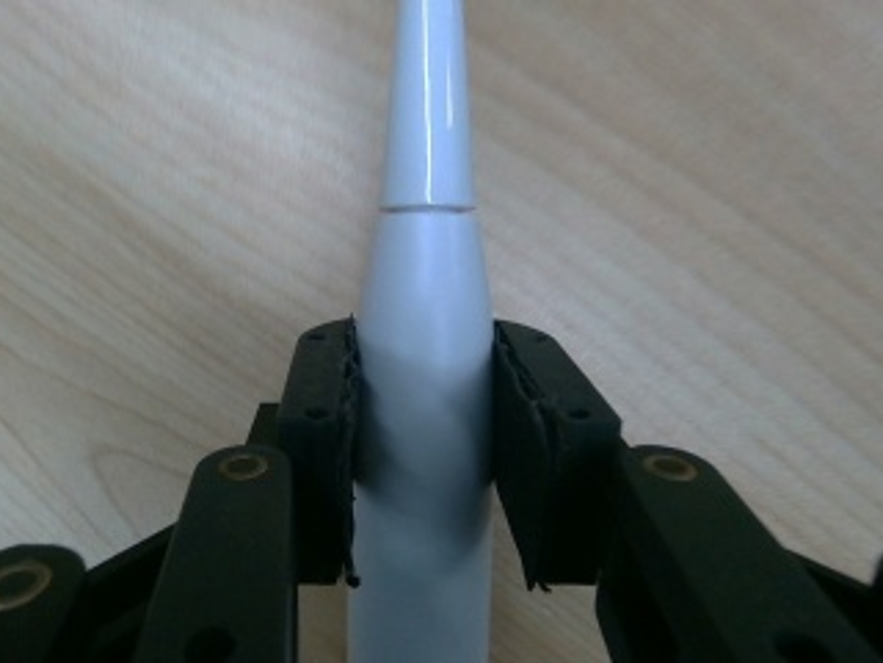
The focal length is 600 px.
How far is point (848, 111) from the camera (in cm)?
12.6
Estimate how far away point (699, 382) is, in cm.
12.7
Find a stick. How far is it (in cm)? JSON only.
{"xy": [423, 277], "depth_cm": 8.7}
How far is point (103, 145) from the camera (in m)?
0.12
